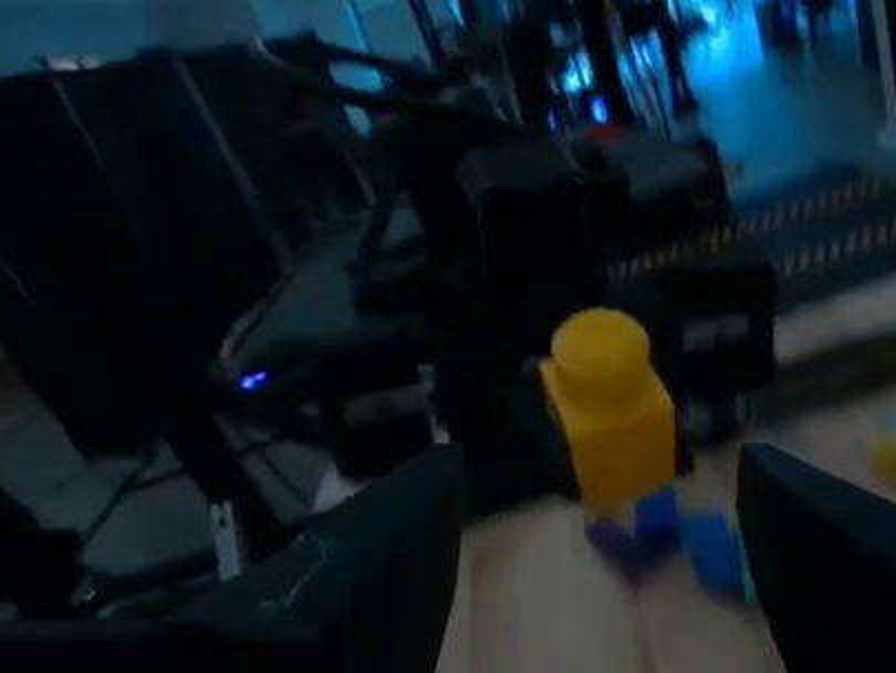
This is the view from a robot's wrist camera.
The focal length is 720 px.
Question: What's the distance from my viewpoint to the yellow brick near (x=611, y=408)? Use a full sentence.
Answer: Measured from the camera, the yellow brick near (x=611, y=408) is 212 millimeters away.

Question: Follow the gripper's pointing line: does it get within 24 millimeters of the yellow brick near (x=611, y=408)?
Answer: No.

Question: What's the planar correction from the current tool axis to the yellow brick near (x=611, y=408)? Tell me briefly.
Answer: Shift 11 millimeters right and 35 millimeters down.

